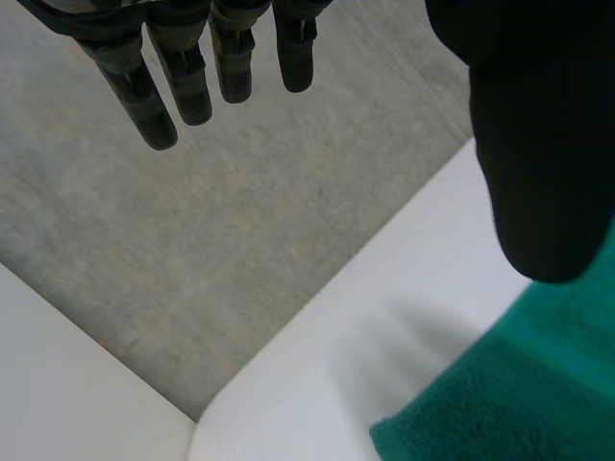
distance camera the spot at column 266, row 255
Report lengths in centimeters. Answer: 53.2 centimeters
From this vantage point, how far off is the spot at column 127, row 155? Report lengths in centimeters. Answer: 49.2 centimeters
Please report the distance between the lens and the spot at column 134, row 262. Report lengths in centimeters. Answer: 50.9 centimeters
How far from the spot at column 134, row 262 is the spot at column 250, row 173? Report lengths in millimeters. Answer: 199 millimeters
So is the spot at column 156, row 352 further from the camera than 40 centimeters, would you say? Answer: Yes
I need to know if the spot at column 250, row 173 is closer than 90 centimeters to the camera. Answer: Yes
